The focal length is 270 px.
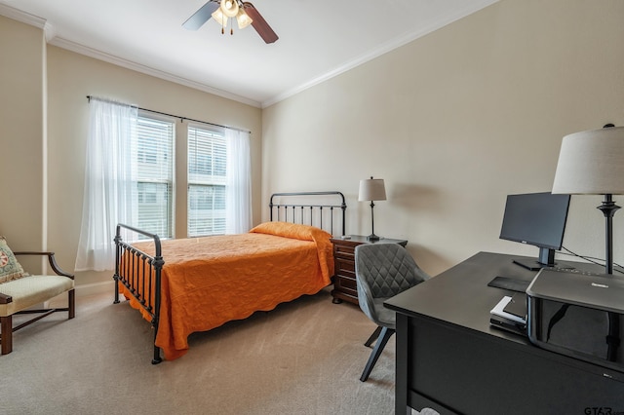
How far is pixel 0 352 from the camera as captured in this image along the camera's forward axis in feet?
6.34

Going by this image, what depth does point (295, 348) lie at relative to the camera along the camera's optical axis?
2072 mm

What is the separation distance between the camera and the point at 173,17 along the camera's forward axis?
8.26 feet

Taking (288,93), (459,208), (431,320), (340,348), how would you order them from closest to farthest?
(431,320) < (340,348) < (459,208) < (288,93)

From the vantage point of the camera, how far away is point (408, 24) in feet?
8.66

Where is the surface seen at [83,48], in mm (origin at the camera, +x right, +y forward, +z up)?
(-2597, 3031, 1811)

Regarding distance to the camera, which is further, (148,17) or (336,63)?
(336,63)

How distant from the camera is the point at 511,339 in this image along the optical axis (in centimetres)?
77

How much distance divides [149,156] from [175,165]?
0.33m

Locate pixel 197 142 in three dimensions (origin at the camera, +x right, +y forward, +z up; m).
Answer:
(-1.70, 3.97, 0.96)

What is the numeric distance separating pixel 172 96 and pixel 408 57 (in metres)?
3.11

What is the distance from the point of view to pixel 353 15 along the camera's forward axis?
8.16 ft

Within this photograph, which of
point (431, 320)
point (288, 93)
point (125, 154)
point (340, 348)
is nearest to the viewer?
point (431, 320)

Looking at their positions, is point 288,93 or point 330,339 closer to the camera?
point 330,339

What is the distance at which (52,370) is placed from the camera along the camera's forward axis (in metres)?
1.76

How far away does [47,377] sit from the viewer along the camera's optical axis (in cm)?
170

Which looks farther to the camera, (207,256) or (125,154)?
(125,154)

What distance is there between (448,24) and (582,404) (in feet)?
9.72

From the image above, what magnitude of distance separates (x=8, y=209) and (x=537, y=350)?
3.94m

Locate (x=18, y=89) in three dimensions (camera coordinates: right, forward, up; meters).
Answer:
(-2.81, 2.55, 1.13)

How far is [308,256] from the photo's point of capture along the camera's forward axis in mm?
2922

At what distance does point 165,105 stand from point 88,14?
4.05ft

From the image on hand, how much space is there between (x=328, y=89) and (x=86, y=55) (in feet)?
9.48
